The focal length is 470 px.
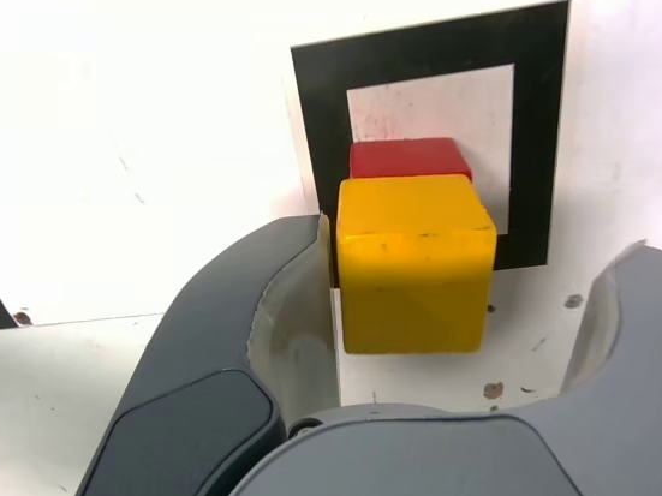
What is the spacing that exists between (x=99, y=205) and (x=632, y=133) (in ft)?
0.730

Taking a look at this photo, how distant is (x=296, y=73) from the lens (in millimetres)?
177

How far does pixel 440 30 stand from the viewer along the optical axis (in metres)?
0.169

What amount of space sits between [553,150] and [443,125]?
0.045m

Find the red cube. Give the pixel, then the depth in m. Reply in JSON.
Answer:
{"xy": [410, 160], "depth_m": 0.164}

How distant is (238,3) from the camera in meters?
0.166

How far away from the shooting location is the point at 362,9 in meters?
0.166

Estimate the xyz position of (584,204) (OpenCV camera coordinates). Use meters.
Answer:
(0.107, -0.018, 0.199)

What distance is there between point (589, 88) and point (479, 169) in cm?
4.8

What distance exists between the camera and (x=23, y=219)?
0.690ft

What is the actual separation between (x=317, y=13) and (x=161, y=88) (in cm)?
6.6

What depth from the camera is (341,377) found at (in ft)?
0.821

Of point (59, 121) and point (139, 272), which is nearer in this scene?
point (59, 121)

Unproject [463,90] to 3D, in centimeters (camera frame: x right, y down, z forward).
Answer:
(5.0, -5.9, 17.8)

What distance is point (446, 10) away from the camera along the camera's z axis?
0.166 meters

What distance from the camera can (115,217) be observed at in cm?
20.9

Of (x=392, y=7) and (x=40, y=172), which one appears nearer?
(x=392, y=7)

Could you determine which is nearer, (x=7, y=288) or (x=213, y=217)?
(x=213, y=217)
